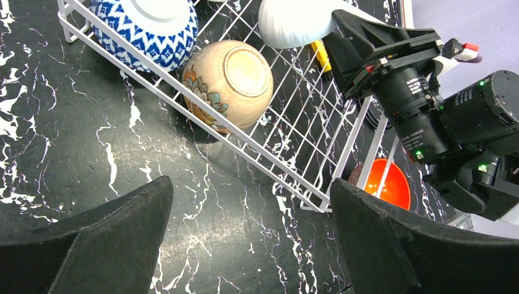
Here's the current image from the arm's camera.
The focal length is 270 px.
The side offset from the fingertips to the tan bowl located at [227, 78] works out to three centimetres to the left.
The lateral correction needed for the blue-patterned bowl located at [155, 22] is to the left.
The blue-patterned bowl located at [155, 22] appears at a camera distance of twenty-six centimetres.
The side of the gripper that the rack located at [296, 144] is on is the right.
